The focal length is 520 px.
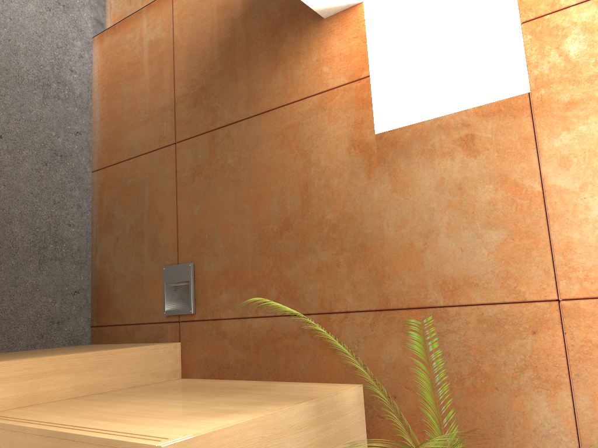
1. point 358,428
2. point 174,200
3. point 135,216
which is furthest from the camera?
point 135,216

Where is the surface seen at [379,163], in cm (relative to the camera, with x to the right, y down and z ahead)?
(33, -25, 211)

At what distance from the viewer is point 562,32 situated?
175 cm

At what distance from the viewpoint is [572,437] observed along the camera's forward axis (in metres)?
1.61

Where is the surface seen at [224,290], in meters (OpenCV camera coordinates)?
(-0.36, 0.32, 2.53)

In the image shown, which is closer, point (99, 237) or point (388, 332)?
point (388, 332)

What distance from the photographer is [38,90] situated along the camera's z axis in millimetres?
3097

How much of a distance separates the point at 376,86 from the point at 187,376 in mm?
1681

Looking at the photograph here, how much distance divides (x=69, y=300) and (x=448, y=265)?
7.38 ft

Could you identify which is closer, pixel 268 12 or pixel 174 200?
pixel 268 12

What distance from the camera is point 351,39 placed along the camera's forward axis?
7.37 ft

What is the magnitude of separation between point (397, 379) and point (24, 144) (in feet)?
7.98

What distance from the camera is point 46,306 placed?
294 cm

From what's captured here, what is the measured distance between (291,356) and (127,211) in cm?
141

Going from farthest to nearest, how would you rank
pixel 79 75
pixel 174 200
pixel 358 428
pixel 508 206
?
pixel 79 75 > pixel 174 200 > pixel 358 428 > pixel 508 206

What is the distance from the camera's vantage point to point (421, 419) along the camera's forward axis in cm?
190

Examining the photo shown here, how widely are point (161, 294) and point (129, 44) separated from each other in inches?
62.2

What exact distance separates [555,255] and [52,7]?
10.5 ft

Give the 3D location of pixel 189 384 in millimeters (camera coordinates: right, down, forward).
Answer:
(-506, 741, 2394)

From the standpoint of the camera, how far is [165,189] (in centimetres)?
287

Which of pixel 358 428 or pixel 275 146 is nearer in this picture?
pixel 358 428

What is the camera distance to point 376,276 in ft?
6.77

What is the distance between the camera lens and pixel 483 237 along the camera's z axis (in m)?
1.83
